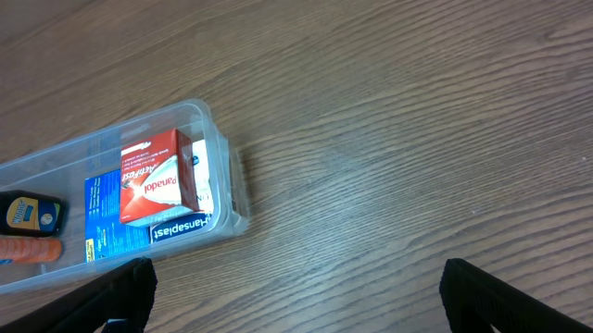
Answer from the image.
Input: Would you say the spot at pixel 300,210 or the spot at pixel 131,24 is farther from the camera?
Output: The spot at pixel 131,24
Input: how far away is the spot at pixel 560,157 from the camera in this shot
Output: 29.4 centimeters
Input: Depth reading at the spot at pixel 291,66?
Output: 39.7 centimeters
Input: Estimate how far the spot at pixel 131,24 lies from the spot at pixel 300,210 in the physical scene.
Output: 42.6 centimeters
Input: Which of the spot at pixel 234,73 and the spot at pixel 384,140 is at the greater distance from the camera?
Output: The spot at pixel 234,73
